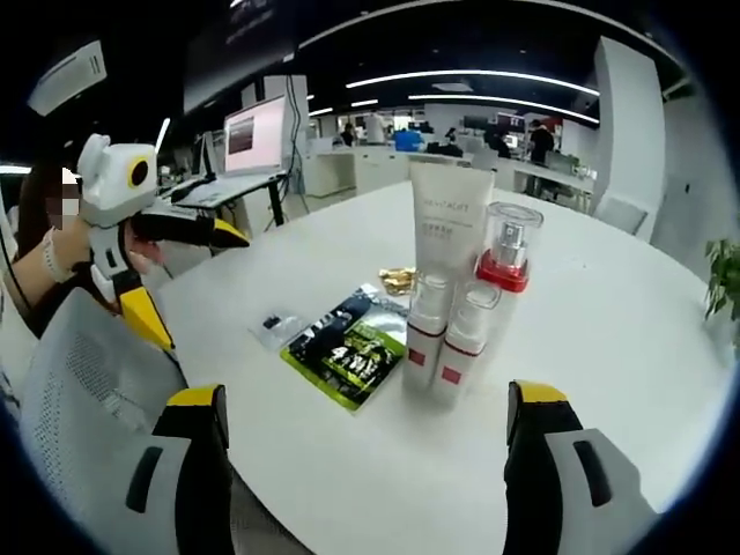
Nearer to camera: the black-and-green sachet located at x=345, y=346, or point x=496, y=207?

point x=496, y=207

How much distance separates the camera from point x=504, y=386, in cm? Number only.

20.0

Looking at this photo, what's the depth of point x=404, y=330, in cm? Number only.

27.9

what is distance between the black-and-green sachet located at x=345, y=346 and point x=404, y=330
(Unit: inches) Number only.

2.8

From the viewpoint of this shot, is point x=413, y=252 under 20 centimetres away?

Nope.

